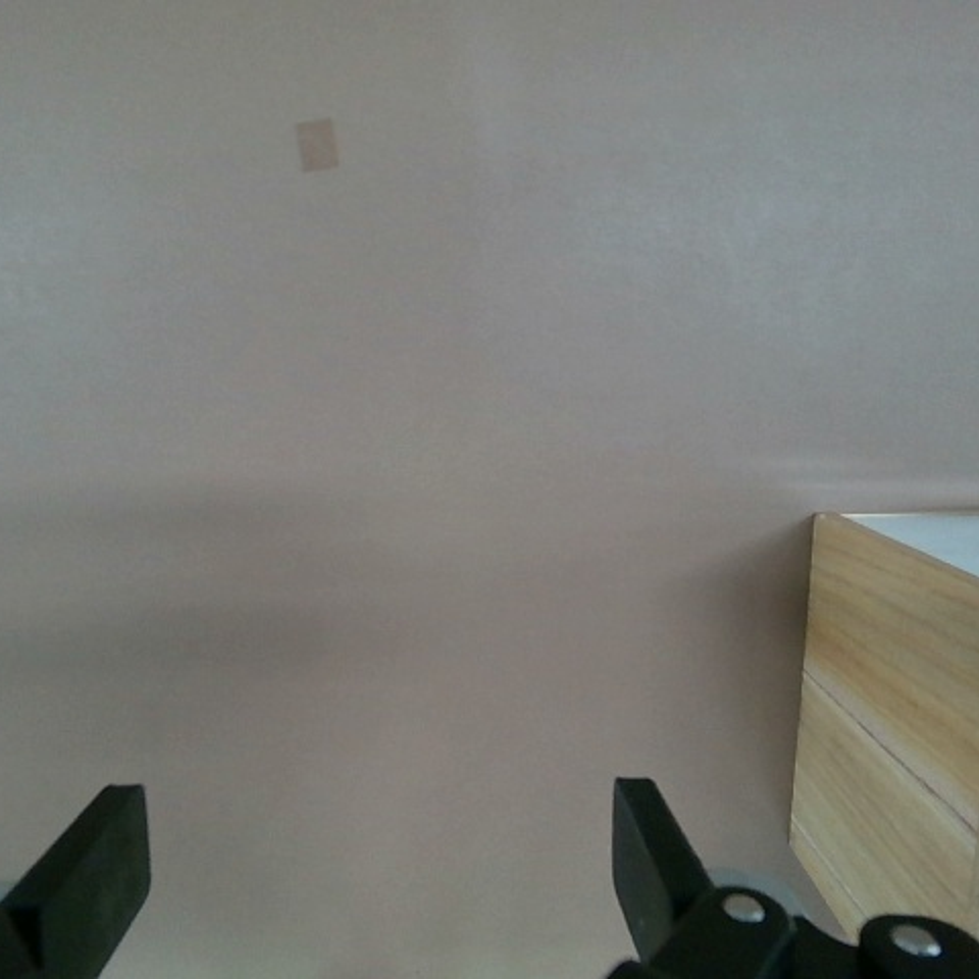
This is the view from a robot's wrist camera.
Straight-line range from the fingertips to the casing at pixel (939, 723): 35.3 cm.
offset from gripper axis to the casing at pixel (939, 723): 26.3 cm right, 7.0 cm down.
